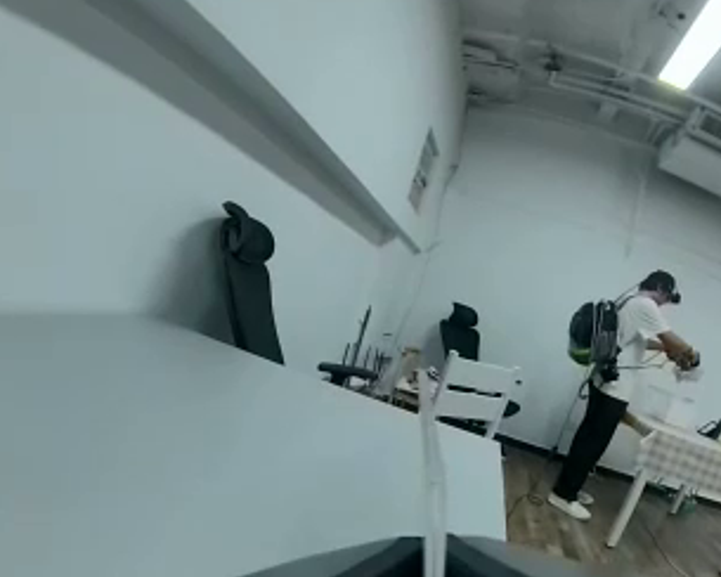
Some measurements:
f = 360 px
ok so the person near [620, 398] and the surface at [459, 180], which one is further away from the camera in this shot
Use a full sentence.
Of the person near [620, 398] and the surface at [459, 180], the one farther from the camera is the surface at [459, 180].
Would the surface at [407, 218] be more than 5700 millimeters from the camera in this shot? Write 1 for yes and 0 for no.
0
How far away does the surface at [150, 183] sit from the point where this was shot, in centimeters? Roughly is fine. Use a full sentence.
Relative to the camera, the surface at [150, 183] sits at a depth of 89 centimeters.
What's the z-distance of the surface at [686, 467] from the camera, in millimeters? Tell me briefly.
The depth of the surface at [686, 467] is 1157 millimeters.
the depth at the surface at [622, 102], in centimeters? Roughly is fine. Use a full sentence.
In this image, the depth of the surface at [622, 102] is roughly 209 centimeters.
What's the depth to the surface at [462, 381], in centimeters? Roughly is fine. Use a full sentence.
The distance from the camera to the surface at [462, 381] is 116 centimeters.
